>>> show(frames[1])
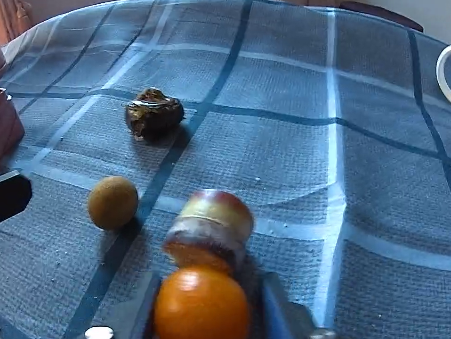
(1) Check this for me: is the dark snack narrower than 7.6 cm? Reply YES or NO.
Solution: YES.
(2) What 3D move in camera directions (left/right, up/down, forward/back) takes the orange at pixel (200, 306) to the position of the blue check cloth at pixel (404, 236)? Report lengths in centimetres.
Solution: right: 11.4; up: 1.6; forward: 4.4
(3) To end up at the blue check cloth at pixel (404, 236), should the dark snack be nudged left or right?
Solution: right
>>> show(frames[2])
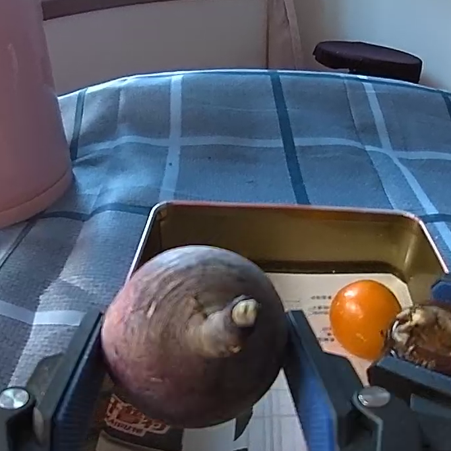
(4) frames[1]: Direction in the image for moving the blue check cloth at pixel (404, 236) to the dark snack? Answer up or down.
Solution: up
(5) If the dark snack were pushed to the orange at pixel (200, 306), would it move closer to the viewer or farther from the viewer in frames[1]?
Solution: closer
